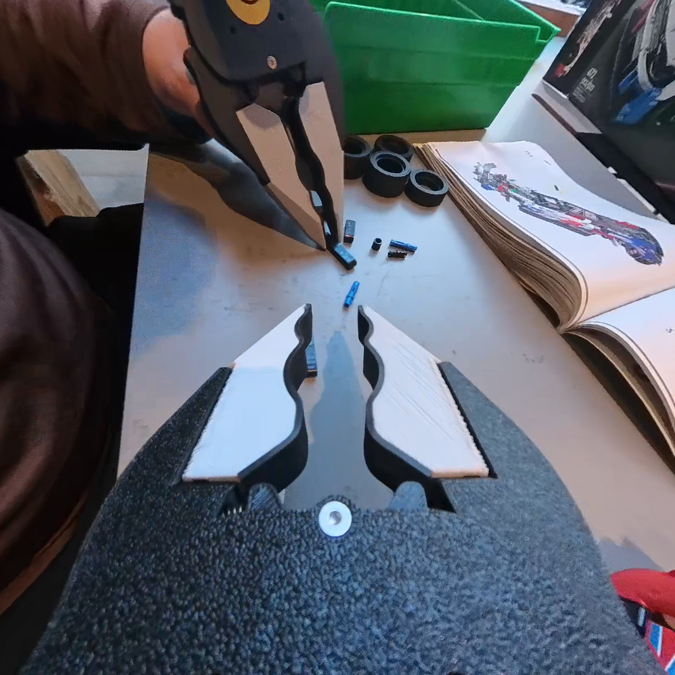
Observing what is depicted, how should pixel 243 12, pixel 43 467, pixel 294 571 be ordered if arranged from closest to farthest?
pixel 294 571 < pixel 243 12 < pixel 43 467

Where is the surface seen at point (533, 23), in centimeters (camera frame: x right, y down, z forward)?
(22.7, -36.4, 32.8)

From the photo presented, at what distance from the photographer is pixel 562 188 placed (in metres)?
0.339

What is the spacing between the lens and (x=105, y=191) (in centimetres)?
111.6

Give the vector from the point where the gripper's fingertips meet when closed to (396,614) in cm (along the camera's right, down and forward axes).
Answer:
(0.9, 5.4, -11.2)

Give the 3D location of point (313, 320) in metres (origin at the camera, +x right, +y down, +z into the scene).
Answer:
(-0.017, -0.012, 0.203)

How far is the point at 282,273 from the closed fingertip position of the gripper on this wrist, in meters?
0.084

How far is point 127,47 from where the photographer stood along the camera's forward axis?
0.193 meters

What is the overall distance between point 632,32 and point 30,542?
89.1cm

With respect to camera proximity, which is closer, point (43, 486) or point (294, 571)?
point (294, 571)

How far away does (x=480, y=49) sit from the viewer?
0.296m

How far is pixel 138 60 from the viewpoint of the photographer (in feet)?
0.643

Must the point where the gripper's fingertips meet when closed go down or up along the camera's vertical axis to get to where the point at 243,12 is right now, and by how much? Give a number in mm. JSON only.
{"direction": "up", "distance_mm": 163}

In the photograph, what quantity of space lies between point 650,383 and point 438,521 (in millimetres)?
253

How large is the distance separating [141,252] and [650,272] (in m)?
0.409

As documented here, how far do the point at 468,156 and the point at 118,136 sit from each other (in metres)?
0.355

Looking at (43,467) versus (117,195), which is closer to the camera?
(43,467)

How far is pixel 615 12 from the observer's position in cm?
43.6

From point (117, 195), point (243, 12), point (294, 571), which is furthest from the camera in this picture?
point (117, 195)

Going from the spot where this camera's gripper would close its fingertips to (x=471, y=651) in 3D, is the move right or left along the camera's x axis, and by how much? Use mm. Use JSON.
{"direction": "right", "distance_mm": 18}

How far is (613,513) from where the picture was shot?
0.172 m

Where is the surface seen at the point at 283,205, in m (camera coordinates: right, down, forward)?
(-0.039, -0.095, 0.204)

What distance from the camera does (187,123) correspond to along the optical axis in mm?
233

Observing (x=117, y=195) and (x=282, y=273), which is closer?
(x=282, y=273)

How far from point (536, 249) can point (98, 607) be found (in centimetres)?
30.4

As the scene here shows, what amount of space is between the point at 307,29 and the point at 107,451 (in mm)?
321

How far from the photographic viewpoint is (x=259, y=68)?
0.542 feet
